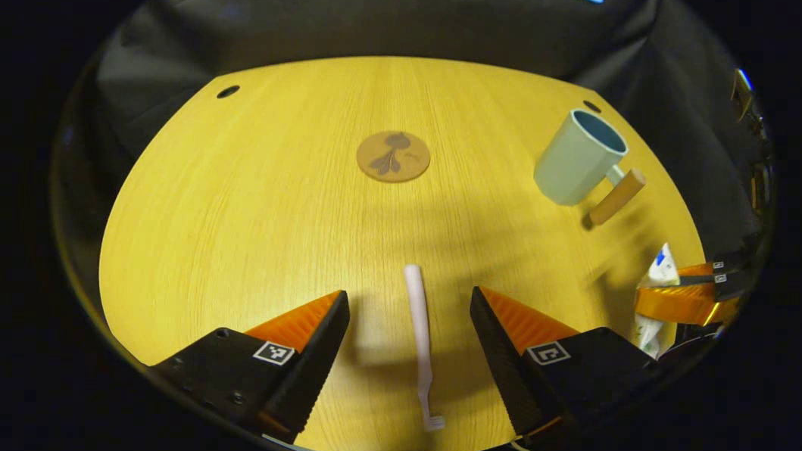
Operator: To push the toothbrush at pixel (x=413, y=281) closer to the wooden handle at pixel (x=602, y=209), which way in the camera image should the gripper shove it, left or right?
A: right
B: left
Robot: A
Operator: To slide the toothbrush at pixel (x=413, y=281) toward the wooden handle at pixel (x=602, y=209), which way should I push it, left or right, from the camera's view?
A: left
B: right
Robot: B
